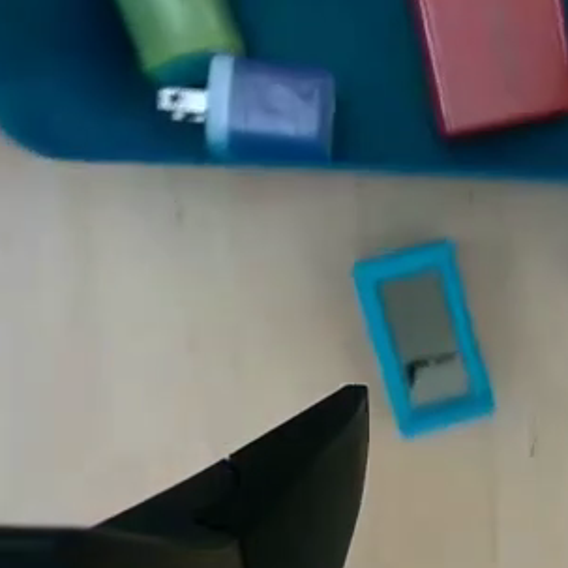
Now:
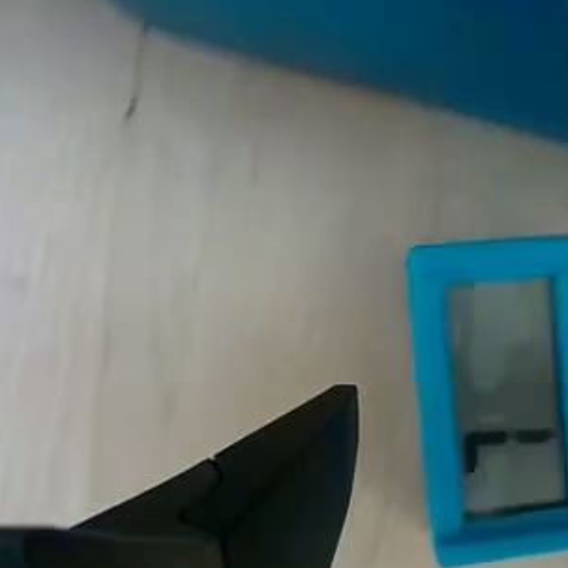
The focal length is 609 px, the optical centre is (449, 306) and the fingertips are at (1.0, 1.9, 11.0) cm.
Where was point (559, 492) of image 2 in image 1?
[465, 388]
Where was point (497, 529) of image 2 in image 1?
[432, 414]
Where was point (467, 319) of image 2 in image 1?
[392, 300]
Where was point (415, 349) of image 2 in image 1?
[366, 322]
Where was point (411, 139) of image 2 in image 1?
[340, 195]
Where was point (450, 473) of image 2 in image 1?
[401, 387]
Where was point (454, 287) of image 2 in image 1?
[382, 282]
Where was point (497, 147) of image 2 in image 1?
[394, 189]
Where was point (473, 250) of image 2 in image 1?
[387, 261]
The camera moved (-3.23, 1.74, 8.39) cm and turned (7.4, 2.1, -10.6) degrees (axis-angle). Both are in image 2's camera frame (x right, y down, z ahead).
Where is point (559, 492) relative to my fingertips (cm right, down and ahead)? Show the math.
In image 1: (465, 388)
Lens distortion: small
Without the rotation = (465, 388) rotated by (-7.4, -2.1, 10.6) degrees = (420, 469)
Shift in x = 420 - 559 = -139 px
Pixels from centre = 420 - 449 = -29 px
Depth = (focal length * move right - pixels from centre * move ahead) / shift = (609 * (-3.23) - (-29) * 8.39) / (-139) = (-1967.07 - (-243.31)) / (-139) = -1723.76 / (-139) = 12.4 cm
Right of the camera = (x - centre x) * depth / focal length = (559 - 449) * 12.4 / 609 = 2.2 cm
Down from the camera = (y - centre y) * depth / focal length = (492 - 306) * 12.4 / 609 = 3.8 cm
Offset = (right, down, depth) - fingertips = (2.2, 3.8, 12.4) - (1.0, 1.9, 11.0) = (1.2, 1.9, 1.4) cm
Would closing now pinch that exact spot? no
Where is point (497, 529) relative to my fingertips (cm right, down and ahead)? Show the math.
In image 1: (432, 414)
Lens distortion: small
Without the rotation = (432, 414) rotated by (-7.4, -2.1, 10.6) degrees = (381, 490)
Shift in x = 381 - 497 = -116 px
Pixels from centre = 381 - 449 = -68 px
Depth = (focal length * move right - pixels from centre * move ahead) / shift = (609 * (-3.23) - (-68) * 8.39) / (-116) = (-1967.07 - (-570.52)) / (-116) = -1396.55 / (-116) = 12.0 cm
Right of the camera = (x - centre x) * depth / focal length = (497 - 449) * 12.0 / 609 = 0.9 cm
Down from the camera = (y - centre y) * depth / focal length = (529 - 306) * 12.0 / 609 = 4.4 cm
Offset = (right, down, depth) - fingertips = (0.9, 4.4, 12.0) - (1.0, 1.9, 11.0) = (-0.1, 2.5, 1.0) cm
Would closing now pinch that exact spot? no
